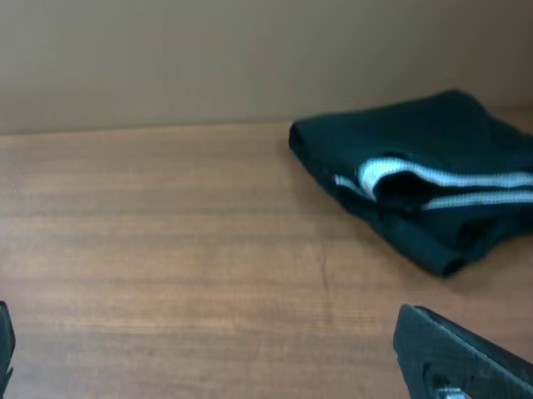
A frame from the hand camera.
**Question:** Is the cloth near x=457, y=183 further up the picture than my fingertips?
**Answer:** yes

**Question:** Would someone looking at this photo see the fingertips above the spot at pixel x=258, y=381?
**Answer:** yes

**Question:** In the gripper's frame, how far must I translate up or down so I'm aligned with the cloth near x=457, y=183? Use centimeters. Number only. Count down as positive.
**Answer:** +7.8

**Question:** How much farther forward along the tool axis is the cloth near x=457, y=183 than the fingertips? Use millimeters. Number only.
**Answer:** 243

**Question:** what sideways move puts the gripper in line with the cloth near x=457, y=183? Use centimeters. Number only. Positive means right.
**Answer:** +21.4

